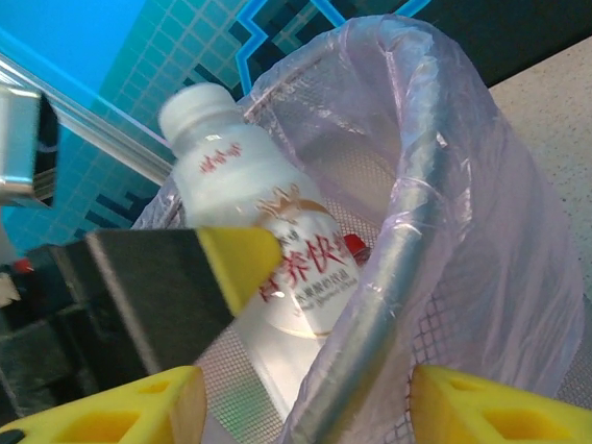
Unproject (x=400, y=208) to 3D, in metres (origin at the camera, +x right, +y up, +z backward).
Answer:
(0.024, 0.003, -0.094)

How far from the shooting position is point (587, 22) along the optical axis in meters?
0.45

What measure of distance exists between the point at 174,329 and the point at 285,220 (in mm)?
57

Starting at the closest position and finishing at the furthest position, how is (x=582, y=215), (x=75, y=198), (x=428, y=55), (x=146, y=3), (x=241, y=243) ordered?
1. (x=428, y=55)
2. (x=241, y=243)
3. (x=582, y=215)
4. (x=146, y=3)
5. (x=75, y=198)

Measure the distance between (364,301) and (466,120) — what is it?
6.2cm

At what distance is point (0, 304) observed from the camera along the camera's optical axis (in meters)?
0.12

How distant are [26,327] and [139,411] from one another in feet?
0.25

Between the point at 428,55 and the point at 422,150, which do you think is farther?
the point at 428,55

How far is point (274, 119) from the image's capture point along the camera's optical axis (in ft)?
0.89

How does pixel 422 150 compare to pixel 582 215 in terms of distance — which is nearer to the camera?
pixel 422 150

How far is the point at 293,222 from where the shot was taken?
157 millimetres

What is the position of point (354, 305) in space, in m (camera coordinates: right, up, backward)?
(0.013, -0.018, -0.087)

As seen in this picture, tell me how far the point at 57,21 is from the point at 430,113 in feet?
2.53

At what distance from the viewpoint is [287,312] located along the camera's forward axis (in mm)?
152

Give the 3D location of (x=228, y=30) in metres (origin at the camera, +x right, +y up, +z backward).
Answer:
(-0.097, 0.277, -0.600)

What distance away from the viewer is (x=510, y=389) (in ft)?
0.24

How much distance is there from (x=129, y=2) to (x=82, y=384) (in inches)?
24.97

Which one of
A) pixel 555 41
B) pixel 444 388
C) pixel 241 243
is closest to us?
pixel 444 388

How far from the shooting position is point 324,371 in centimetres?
8.2

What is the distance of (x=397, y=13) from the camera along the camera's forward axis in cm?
50.6

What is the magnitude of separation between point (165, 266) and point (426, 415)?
93 millimetres

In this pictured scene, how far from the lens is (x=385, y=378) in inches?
3.39
